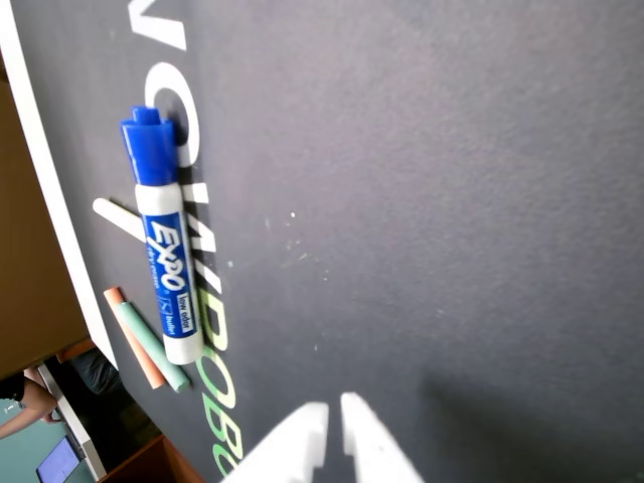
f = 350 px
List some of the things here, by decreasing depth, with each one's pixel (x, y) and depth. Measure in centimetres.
- laptop: [63, 459], 155.2 cm
- orange chalk stick: [114, 296], 25.7 cm
- green chalk stick: [174, 375], 22.0 cm

